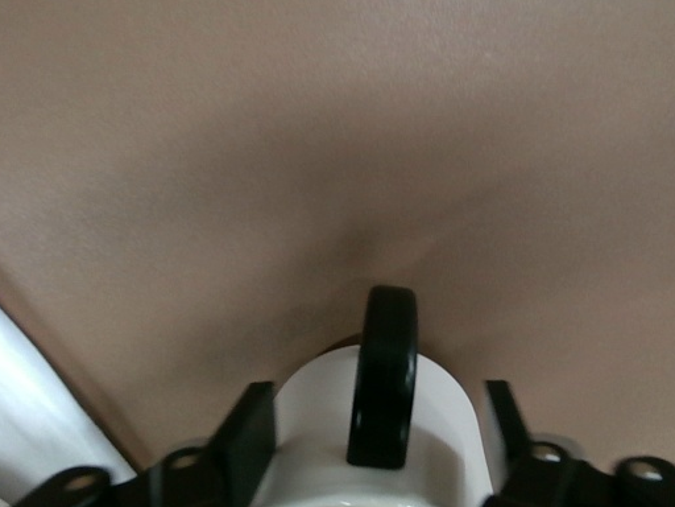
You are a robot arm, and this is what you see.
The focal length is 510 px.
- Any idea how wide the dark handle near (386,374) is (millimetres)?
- around 15 mm
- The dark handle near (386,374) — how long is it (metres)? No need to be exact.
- around 0.05 m
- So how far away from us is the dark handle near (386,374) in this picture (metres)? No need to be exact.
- around 0.13 m
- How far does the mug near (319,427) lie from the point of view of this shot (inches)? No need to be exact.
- around 6 in
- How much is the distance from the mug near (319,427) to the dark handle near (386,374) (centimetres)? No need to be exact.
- around 3 cm
